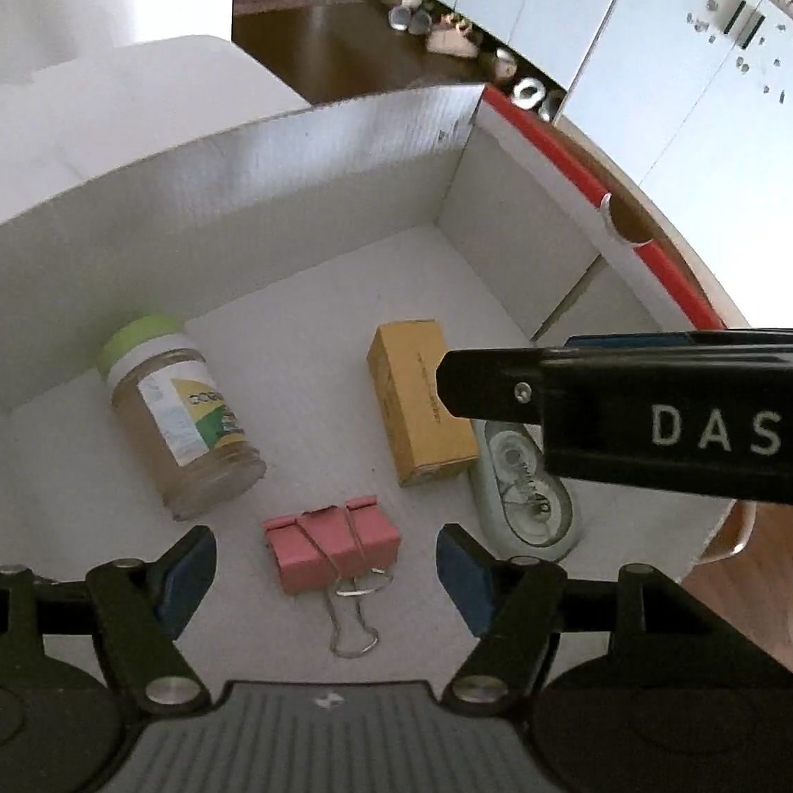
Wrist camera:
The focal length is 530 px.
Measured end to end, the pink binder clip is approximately fifty-one millimetres.
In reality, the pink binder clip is thirty-two millimetres wide.
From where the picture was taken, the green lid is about two hundred fourteen millimetres away.
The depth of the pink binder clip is two hundred seven millimetres.
